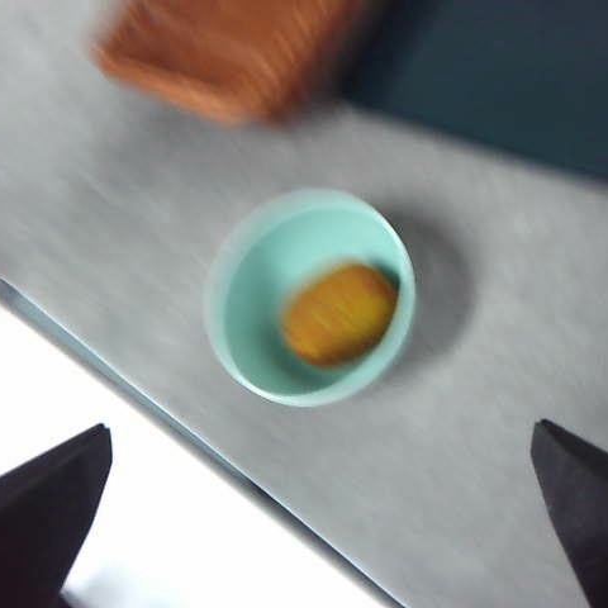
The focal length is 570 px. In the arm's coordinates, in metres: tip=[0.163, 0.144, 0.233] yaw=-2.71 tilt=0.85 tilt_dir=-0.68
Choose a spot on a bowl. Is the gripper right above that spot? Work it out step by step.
Bowl: pixel (246, 298)
Where the gripper would land: (498, 491)
Error right in the picture ≈ -0.130 m
Error up in the picture ≈ 0.109 m
Picture right, in the arm's axes = (cos(yaw), sin(yaw)) = (cos(-2.71), sin(-2.71)) = (-0.908, -0.418)
Picture up, in the arm's axes = (-sin(yaw), cos(yaw)) = (0.418, -0.908)
Move = error right × picture right + error up × picture up = -0.130 × (-0.908, -0.418) + 0.109 × (0.418, -0.908) = (0.164, -0.045) m
Target = tip + move = (0.163, 0.144) + (0.164, -0.045) = (0.327, 0.099) m
Distance to move = √(0.164² + (-0.045)²) = 0.170 m
Lined up (within 0.02 m)? 0.170 ≥ 0.02, so no
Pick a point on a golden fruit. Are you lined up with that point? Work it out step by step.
Golden fruit: pixel (340, 312)
Where the gripper would land: (498, 491)
Error right in the picture ≈ -0.066 m
Error up in the picture ≈ 0.090 m
Picture right, in the arm's axes = (cos(yaw), sin(yaw)) = (cos(-2.71), sin(-2.71)) = (-0.908, -0.418)
Picture up, in the arm's axes = (-sin(yaw), cos(yaw)) = (0.418, -0.908)
Move = error right × picture right + error up × picture up = -0.066 × (-0.908, -0.418) + 0.090 × (0.418, -0.908) = (0.098, -0.054) m
Target = tip + move = (0.163, 0.144) + (0.098, -0.054) = (0.261, 0.090) m
Distance to move = √(0.098² + (-0.054)²) = 0.112 m
Lined up (within 0.02 m)? 0.112 ≥ 0.02, so no
